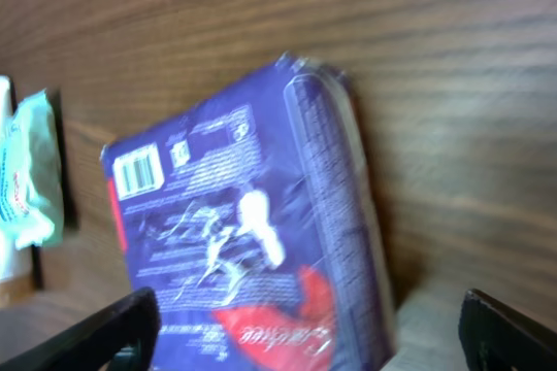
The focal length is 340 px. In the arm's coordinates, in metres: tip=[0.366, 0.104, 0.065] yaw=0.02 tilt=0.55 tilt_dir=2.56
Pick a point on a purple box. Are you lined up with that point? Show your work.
Purple box: at (240, 191)
Spot straight below the gripper: (338, 276)
Offset right in the image ~ -0.038 m
Offset up in the image ~ 0.028 m
Image right, in the arm's axes = (cos(yaw), sin(yaw)) = (cos(0.02), sin(0.02)) = (1.000, 0.020)
Image up, in the arm's axes = (-sin(yaw), cos(yaw)) = (-0.020, 1.000)
Move = offset right * image right + offset up * image up = -0.038 * (1.000, 0.020) + 0.028 * (-0.020, 1.000) = (-0.039, 0.027) m
New position = tip + move = (0.366, 0.104) + (-0.039, 0.027) = (0.327, 0.131) m
Length of the move = sqrt((-0.039)**2 + 0.027**2) = 0.047 m
Lined up (within 0.02 m)? 0.047 >= 0.02, so no
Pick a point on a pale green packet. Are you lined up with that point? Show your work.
Pale green packet: at (27, 161)
Spot straight below the gripper: (338, 276)
Offset right in the image ~ -0.272 m
Offset up in the image ~ 0.030 m
Image right, in the arm's axes = (cos(yaw), sin(yaw)) = (cos(0.02), sin(0.02)) = (1.000, 0.020)
Image up, in the arm's axes = (-sin(yaw), cos(yaw)) = (-0.020, 1.000)
Move = offset right * image right + offset up * image up = -0.272 * (1.000, 0.020) + 0.030 * (-0.020, 1.000) = (-0.273, 0.025) m
New position = tip + move = (0.366, 0.104) + (-0.273, 0.025) = (0.093, 0.129) m
Length of the move = sqrt((-0.273)**2 + 0.025**2) = 0.274 m
Lined up (within 0.02 m)? 0.274 >= 0.02, so no
